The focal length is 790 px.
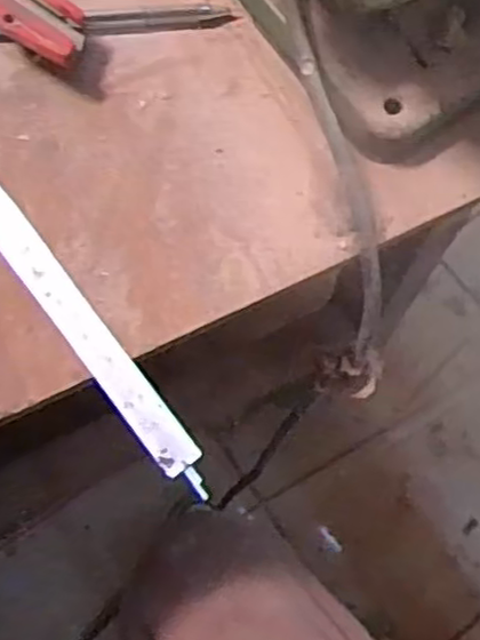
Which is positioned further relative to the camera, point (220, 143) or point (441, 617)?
point (441, 617)

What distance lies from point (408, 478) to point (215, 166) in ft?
2.451

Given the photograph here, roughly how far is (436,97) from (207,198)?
0.113 meters

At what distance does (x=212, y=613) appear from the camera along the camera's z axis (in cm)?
50.7

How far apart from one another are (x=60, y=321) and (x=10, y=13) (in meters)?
0.153

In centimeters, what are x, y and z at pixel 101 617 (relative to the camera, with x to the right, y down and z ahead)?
(-16.6, 35.3, 95.9)

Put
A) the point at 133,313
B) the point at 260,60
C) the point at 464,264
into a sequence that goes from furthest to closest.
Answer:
the point at 464,264
the point at 260,60
the point at 133,313

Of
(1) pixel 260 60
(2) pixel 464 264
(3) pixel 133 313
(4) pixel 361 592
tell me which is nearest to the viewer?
(3) pixel 133 313

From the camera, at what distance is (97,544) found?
998 mm

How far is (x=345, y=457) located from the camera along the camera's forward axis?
3.433 feet

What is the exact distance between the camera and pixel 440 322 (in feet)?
3.624

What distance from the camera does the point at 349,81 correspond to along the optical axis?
36.5cm

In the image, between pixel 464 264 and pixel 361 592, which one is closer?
pixel 361 592

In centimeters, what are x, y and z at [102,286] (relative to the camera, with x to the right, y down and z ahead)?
(-6.2, -1.5, 35.2)

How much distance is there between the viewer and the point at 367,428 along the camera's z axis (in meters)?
1.056

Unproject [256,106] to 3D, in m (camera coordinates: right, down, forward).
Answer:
(0.008, -0.103, 0.379)

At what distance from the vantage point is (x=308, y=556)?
1005 mm

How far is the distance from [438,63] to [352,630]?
1.199 feet

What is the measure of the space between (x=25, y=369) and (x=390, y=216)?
7.02 inches

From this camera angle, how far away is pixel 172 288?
35.1 centimetres

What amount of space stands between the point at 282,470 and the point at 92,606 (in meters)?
0.284

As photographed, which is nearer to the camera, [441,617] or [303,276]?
[303,276]

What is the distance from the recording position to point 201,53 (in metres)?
0.385
